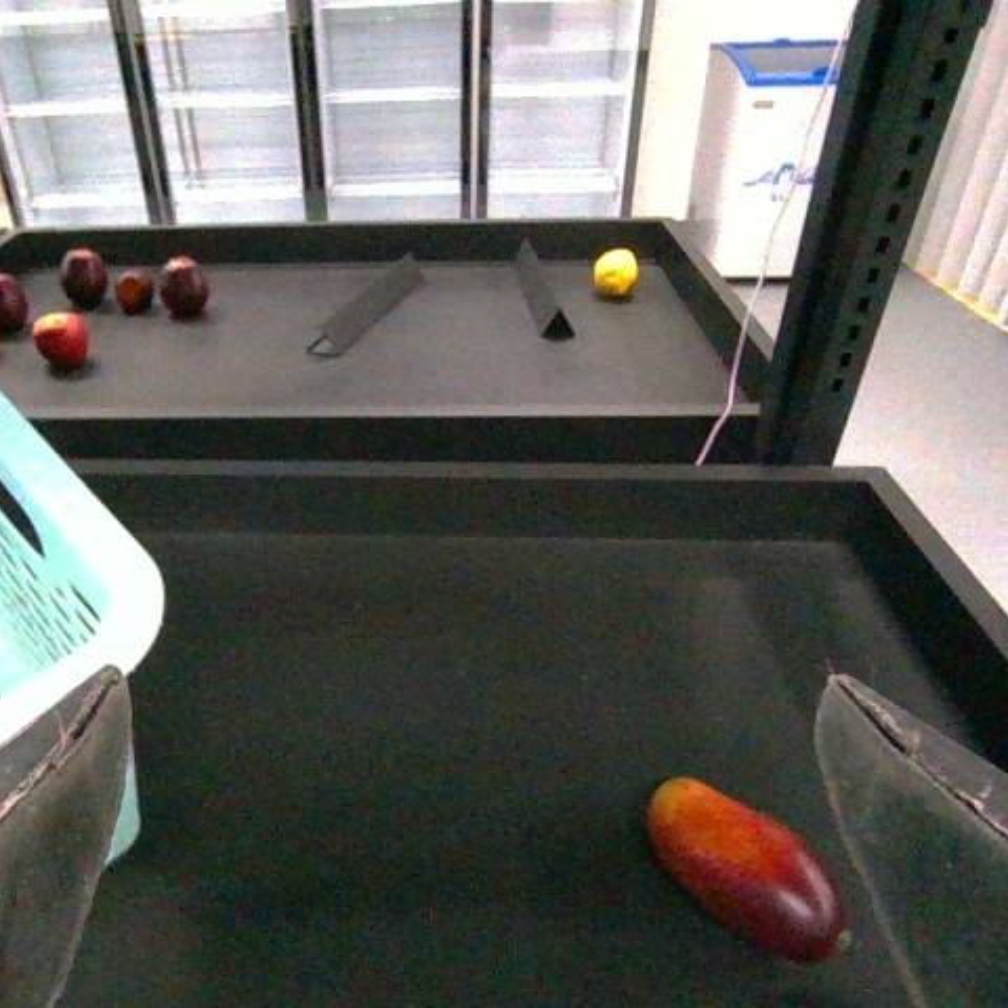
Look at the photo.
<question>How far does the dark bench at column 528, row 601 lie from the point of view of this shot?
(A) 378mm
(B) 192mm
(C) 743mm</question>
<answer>(C)</answer>
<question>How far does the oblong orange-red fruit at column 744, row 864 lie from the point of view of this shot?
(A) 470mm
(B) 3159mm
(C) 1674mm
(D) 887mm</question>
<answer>(A)</answer>
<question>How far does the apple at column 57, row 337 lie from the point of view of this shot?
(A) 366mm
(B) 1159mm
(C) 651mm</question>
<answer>(B)</answer>
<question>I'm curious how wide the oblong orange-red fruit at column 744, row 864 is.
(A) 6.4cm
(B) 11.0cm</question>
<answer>(A)</answer>
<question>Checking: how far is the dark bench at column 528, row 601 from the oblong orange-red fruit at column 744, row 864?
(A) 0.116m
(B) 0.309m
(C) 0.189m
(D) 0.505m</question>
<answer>(B)</answer>
